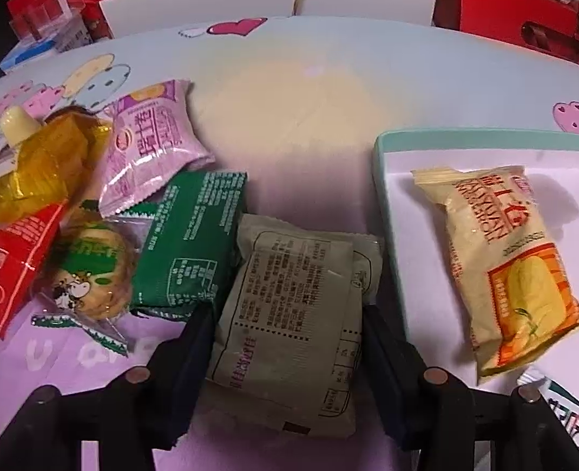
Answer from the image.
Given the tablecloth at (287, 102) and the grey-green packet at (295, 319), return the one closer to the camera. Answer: The grey-green packet
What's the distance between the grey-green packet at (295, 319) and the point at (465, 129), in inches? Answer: About 5.2 in
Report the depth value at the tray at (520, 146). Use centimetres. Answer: About 15.8 cm
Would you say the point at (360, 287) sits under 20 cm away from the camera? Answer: Yes
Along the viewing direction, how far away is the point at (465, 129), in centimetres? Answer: About 15.2 cm
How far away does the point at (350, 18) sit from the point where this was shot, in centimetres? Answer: About 27.1 cm
